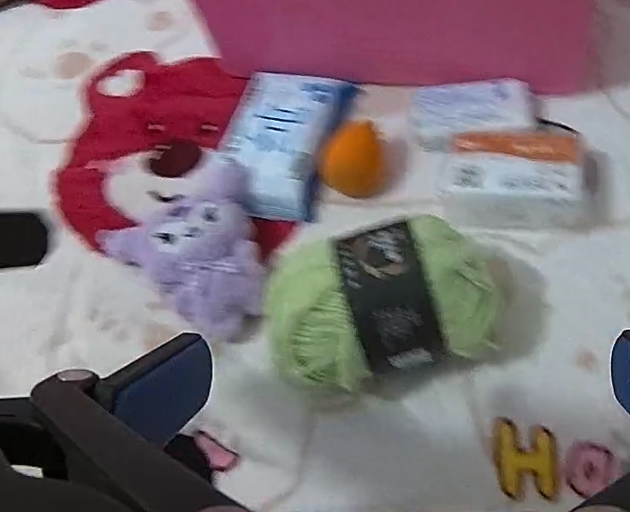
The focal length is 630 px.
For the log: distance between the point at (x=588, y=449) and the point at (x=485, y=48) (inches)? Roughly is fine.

11 in

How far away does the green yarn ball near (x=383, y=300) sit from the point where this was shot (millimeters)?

334 mm

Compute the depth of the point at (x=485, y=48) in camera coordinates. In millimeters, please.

407 mm

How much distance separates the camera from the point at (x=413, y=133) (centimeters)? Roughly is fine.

45 cm

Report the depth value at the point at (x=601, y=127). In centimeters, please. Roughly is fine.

41 cm

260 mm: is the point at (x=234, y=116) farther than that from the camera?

Yes

